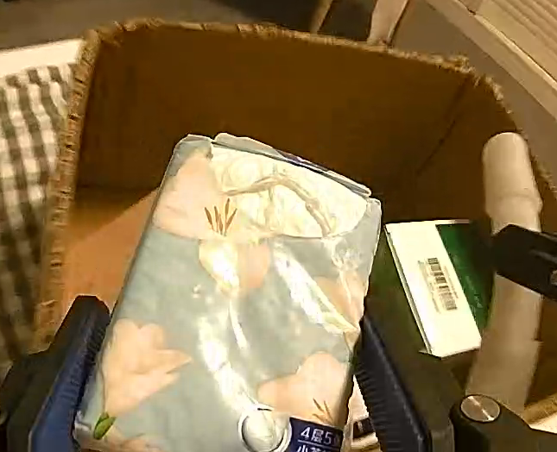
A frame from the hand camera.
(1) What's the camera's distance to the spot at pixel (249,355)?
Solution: Around 0.103 meters.
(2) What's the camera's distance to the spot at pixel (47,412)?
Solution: Around 0.075 meters.
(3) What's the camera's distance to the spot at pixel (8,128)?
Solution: Around 0.361 meters.
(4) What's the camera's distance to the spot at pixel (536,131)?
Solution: Around 1.843 meters.
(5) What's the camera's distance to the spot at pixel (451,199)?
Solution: Around 0.378 meters.
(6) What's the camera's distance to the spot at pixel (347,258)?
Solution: Around 0.119 meters.
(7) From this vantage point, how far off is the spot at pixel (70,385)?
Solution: Around 0.086 meters.
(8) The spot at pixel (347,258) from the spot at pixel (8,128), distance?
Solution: Around 0.337 meters.
